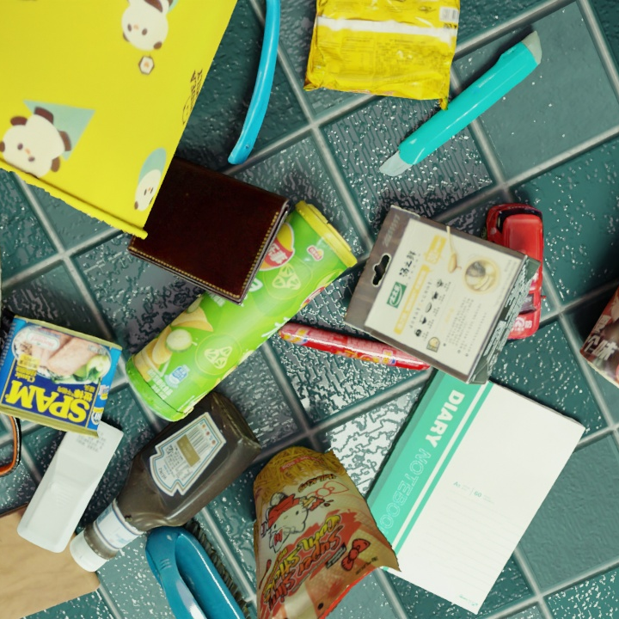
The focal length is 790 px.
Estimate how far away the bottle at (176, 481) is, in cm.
70.9
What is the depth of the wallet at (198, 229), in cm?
66.2
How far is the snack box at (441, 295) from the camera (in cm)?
67.0
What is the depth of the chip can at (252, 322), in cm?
68.2
